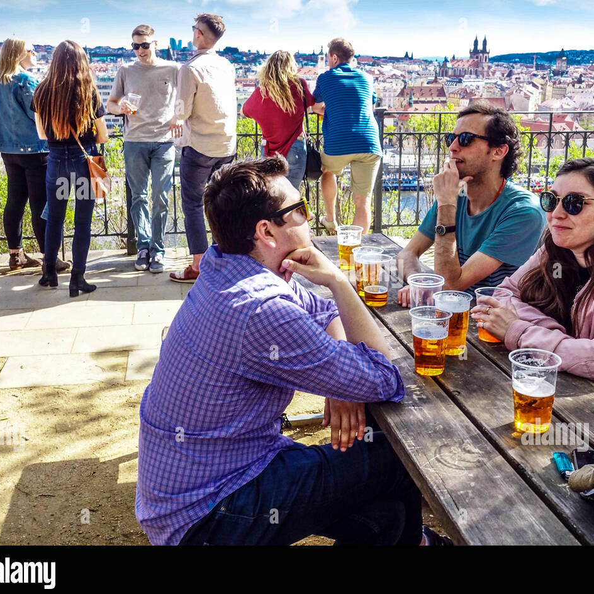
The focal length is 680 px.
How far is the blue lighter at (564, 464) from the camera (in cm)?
141.7
